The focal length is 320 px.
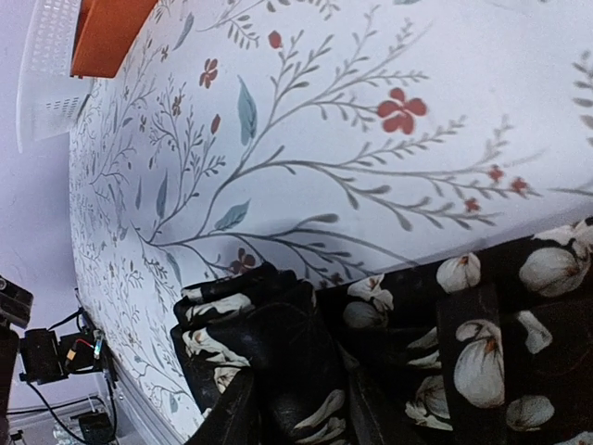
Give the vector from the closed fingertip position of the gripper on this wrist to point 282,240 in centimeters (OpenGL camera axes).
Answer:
(-0.7, 4.5, -2.3)

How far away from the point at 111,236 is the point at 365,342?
293 mm

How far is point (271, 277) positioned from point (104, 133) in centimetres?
30.7

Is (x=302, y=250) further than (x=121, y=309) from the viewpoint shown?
No

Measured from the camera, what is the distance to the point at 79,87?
12.87 inches

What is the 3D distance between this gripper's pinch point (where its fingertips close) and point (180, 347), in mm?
44

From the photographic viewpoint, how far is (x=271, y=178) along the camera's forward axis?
0.118m

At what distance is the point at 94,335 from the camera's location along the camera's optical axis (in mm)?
387

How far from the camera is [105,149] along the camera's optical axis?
11.35 inches

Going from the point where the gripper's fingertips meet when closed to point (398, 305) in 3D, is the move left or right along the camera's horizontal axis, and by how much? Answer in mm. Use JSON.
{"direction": "right", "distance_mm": 25}

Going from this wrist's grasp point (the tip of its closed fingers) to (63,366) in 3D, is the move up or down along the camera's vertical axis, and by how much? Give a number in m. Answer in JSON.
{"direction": "down", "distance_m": 0.179}

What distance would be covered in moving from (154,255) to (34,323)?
618mm

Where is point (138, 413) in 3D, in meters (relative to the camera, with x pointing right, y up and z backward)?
(-0.214, -0.258, -0.333)

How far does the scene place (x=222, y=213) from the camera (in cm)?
14.0

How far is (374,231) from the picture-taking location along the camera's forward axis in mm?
90

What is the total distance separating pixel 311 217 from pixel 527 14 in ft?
0.296

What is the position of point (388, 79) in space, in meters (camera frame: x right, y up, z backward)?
(0.026, 0.040, -0.082)

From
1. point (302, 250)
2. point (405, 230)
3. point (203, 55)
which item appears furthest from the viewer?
point (203, 55)

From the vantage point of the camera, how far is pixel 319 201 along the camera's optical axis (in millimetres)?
103

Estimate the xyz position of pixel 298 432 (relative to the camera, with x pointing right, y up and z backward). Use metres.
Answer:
(0.000, -0.060, -0.077)

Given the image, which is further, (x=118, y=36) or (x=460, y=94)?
(x=118, y=36)

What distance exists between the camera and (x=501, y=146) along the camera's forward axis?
64mm

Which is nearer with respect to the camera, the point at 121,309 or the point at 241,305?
the point at 241,305

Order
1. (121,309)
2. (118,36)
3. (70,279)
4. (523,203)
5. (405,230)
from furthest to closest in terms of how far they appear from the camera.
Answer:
1. (70,279)
2. (121,309)
3. (118,36)
4. (405,230)
5. (523,203)

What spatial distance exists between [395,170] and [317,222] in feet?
0.106

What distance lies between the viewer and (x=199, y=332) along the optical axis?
0.087 m

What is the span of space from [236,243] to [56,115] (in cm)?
43.2
